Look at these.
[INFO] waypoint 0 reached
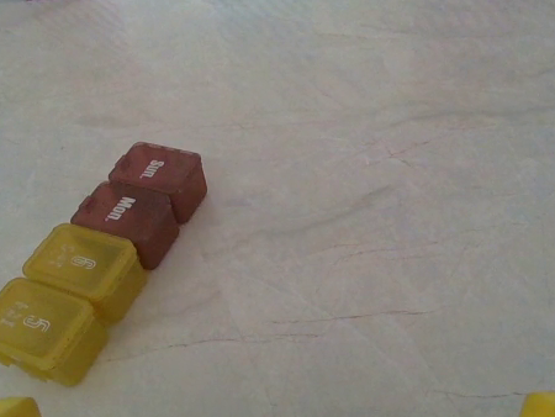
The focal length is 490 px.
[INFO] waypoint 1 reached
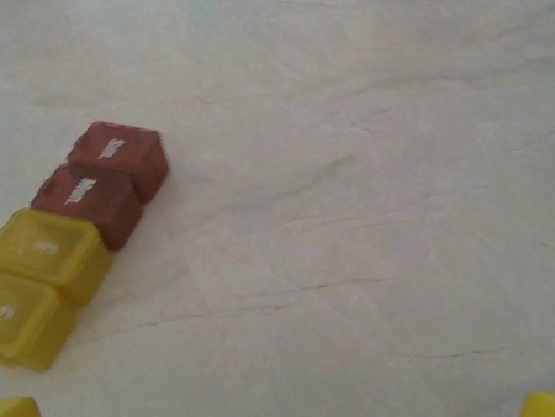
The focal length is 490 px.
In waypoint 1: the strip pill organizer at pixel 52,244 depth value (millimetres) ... 188
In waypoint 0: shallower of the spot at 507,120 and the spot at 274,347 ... spot at 274,347
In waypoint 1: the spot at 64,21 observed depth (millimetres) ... 353
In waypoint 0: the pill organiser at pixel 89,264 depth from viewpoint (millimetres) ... 188
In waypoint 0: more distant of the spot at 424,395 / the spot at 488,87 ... spot at 488,87
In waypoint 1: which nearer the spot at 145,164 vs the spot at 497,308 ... spot at 497,308
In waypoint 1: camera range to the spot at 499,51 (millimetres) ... 279
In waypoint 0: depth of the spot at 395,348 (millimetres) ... 178
